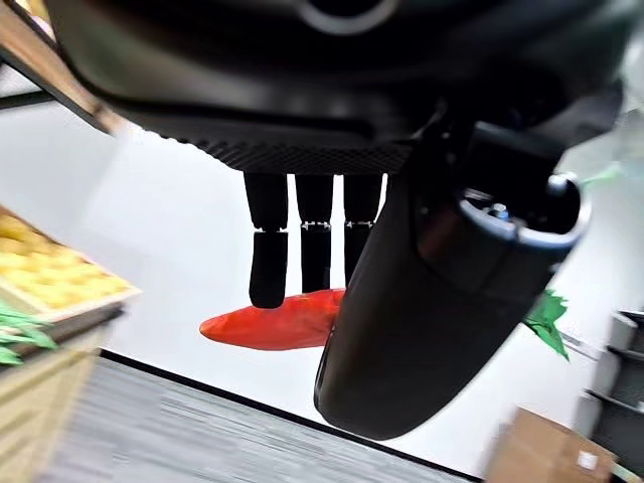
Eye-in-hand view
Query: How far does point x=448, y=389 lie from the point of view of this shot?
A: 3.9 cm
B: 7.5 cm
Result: B: 7.5 cm
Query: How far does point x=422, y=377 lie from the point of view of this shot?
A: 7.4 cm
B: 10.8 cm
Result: A: 7.4 cm
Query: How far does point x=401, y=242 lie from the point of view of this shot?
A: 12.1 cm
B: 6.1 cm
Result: B: 6.1 cm
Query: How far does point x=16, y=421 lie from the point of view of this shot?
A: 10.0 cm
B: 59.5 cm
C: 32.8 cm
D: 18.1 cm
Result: B: 59.5 cm
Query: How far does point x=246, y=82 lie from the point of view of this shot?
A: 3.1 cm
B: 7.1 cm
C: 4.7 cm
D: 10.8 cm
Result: C: 4.7 cm
